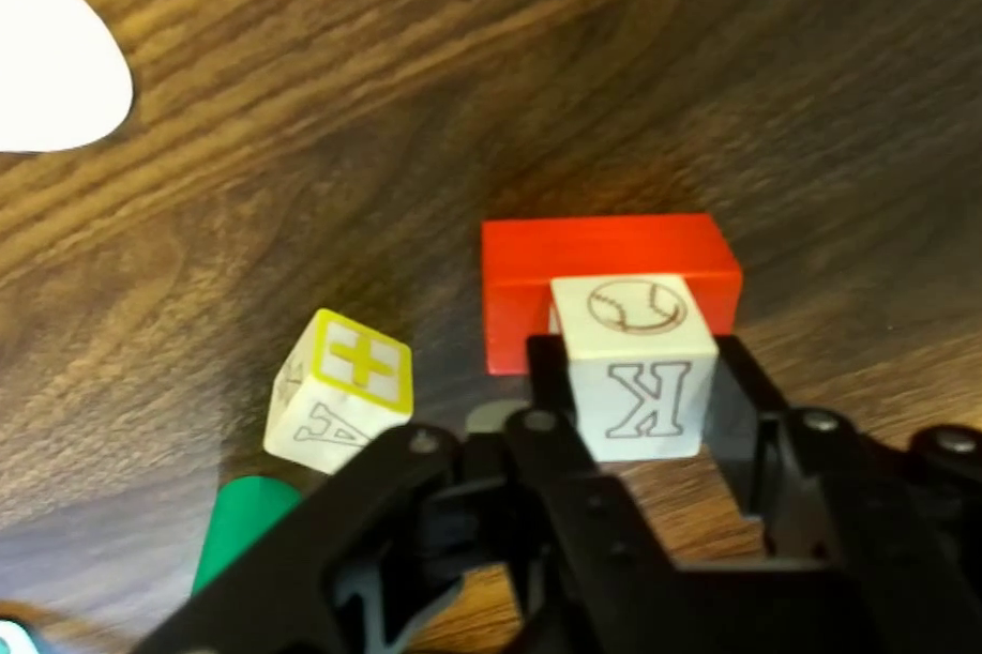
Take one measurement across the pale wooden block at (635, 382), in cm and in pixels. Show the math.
True size ≈ 4.0 cm
Edges: (630, 275), (640, 459)
Size in pixels = sqrt((640 - 630)^2 + (459 - 275)^2) = 184 px
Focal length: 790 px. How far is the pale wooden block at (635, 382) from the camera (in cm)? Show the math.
Distance = focal length * true size / size in pixels = 790 * 4.0 / 184 = 17.2 cm
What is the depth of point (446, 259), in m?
0.209
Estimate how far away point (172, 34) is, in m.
0.169
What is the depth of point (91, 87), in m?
0.166
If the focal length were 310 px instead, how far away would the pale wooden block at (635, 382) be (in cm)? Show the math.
Distance = focal length * true size / size in pixels = 310 * 4.0 / 184 = 6.7 cm
